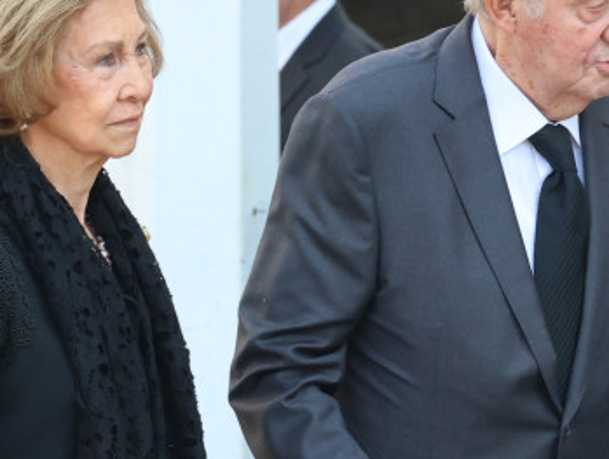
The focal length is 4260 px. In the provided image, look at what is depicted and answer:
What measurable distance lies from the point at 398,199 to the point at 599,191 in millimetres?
394

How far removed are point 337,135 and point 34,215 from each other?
69 centimetres

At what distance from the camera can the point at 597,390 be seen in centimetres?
693

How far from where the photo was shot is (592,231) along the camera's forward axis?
6955mm

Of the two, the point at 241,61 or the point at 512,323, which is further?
the point at 241,61

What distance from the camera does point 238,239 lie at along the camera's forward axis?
8.60m

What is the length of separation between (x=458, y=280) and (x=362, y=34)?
369 cm

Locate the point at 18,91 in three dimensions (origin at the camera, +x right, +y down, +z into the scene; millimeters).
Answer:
(-429, -207, 6384)

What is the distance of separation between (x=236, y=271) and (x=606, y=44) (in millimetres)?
1935

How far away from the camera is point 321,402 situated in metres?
6.71

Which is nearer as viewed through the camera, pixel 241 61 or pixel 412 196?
pixel 412 196

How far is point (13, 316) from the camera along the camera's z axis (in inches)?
242

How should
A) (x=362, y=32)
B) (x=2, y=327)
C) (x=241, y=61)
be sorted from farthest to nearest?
(x=362, y=32), (x=241, y=61), (x=2, y=327)

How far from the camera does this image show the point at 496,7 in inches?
274

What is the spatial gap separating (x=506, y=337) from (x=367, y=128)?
0.41 meters

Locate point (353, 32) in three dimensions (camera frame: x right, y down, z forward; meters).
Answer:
(0.12, -0.48, 10.32)

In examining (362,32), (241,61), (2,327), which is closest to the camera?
(2,327)

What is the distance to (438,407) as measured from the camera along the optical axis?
22.2ft

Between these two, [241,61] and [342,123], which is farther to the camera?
[241,61]

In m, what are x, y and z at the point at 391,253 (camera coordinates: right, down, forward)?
(0.14, 0.04, 6.82)

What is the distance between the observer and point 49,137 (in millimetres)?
6599

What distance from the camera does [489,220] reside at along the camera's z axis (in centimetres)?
684

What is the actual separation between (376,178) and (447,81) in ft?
0.92
